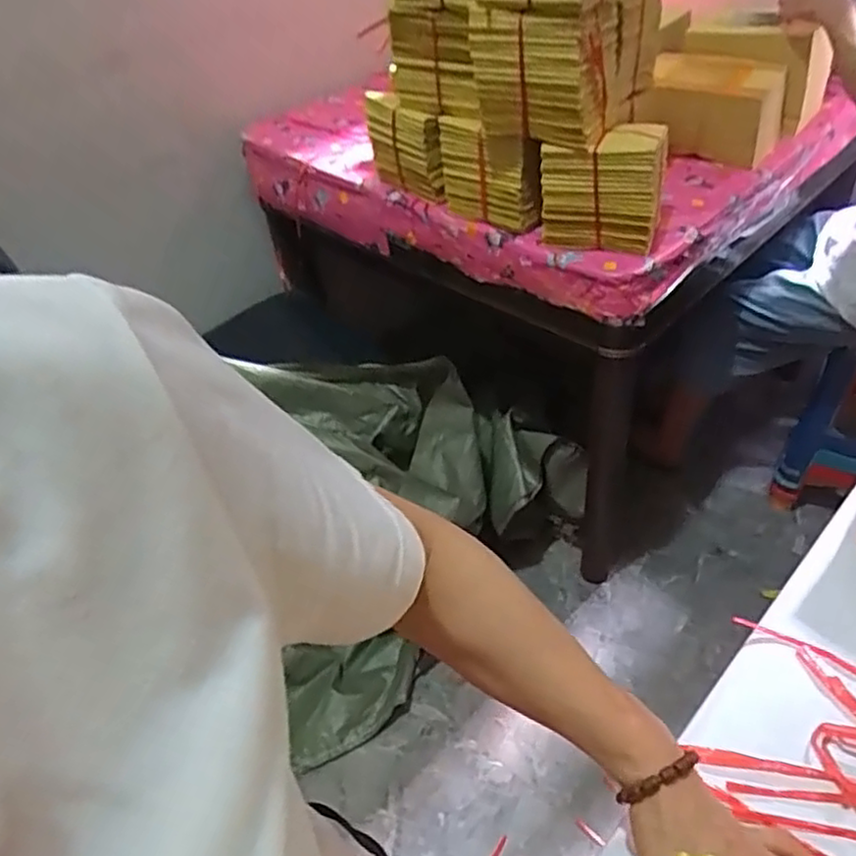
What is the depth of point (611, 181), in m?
0.968
